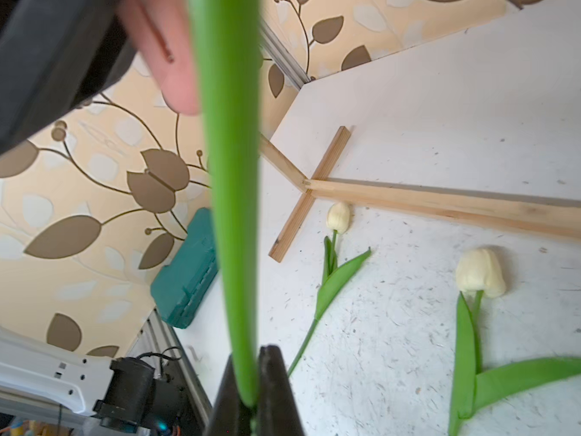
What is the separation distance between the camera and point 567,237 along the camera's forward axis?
28.7cm

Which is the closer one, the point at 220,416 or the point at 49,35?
the point at 49,35

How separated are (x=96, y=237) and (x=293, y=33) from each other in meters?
0.682

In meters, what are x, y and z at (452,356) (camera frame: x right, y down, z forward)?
(0.147, 0.119, 0.299)

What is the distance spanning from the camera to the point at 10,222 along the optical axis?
518mm

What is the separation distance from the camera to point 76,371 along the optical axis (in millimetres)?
372

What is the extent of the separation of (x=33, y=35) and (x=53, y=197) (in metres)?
0.685

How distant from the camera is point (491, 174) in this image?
36.1cm

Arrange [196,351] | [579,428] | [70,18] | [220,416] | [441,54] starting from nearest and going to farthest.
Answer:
1. [70,18]
2. [220,416]
3. [579,428]
4. [441,54]
5. [196,351]

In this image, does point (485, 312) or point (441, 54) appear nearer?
point (485, 312)

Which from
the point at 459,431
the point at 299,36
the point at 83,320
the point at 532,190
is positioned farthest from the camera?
the point at 299,36

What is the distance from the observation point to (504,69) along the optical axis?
1.378 feet

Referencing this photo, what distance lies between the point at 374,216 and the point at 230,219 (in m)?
0.412

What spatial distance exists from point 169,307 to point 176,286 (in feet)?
0.146

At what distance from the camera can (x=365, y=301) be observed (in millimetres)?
380

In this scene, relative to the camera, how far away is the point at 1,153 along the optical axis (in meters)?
0.059

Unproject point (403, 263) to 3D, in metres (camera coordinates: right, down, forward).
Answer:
(0.132, 0.050, 0.373)

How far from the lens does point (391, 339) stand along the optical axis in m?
0.339

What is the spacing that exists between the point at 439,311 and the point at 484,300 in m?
0.040

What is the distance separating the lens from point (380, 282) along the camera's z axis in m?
0.380

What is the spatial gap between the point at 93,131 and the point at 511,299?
0.733 m

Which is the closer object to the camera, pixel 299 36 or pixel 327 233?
pixel 327 233

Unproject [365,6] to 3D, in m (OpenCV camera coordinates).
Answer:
(0.142, -0.387, 0.576)
